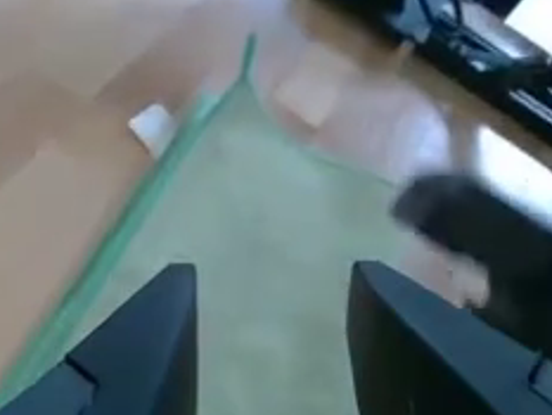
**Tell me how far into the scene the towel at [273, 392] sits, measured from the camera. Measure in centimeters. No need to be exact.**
44

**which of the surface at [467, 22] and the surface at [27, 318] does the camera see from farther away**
surface at [467, 22]

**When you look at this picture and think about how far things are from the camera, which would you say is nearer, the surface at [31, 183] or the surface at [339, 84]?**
surface at [31, 183]

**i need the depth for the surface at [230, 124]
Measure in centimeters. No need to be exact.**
56

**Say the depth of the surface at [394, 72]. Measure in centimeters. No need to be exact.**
71

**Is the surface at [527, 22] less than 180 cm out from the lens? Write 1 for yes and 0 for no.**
1

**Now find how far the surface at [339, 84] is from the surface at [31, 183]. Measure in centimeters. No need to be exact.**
30

